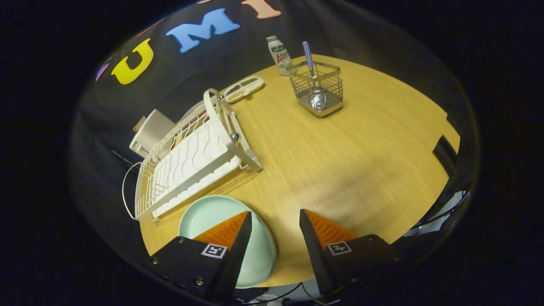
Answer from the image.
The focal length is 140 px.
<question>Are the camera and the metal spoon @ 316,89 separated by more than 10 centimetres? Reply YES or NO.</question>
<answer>YES</answer>
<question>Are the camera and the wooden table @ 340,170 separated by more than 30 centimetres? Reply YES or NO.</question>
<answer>NO</answer>
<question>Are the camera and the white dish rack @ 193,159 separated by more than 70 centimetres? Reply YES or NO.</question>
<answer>NO</answer>
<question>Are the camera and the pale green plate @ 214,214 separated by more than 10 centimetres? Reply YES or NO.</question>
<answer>YES</answer>
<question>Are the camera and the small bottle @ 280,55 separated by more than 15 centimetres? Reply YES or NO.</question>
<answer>YES</answer>
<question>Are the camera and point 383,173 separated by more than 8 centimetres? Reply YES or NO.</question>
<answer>YES</answer>
